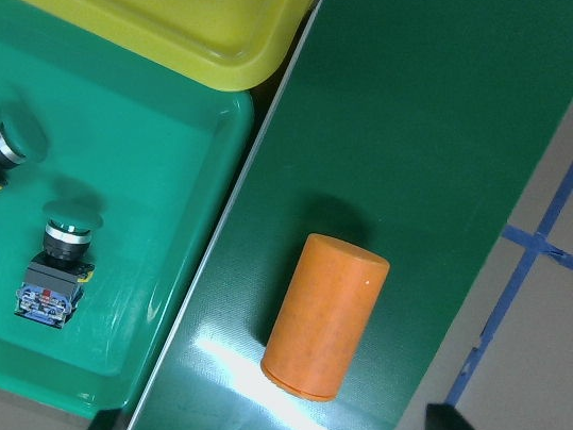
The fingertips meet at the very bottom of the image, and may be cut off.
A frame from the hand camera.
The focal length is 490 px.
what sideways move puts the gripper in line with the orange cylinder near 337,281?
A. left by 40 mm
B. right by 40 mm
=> B
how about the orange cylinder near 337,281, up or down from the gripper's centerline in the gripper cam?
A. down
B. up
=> B
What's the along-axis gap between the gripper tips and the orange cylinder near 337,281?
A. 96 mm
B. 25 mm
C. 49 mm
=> A
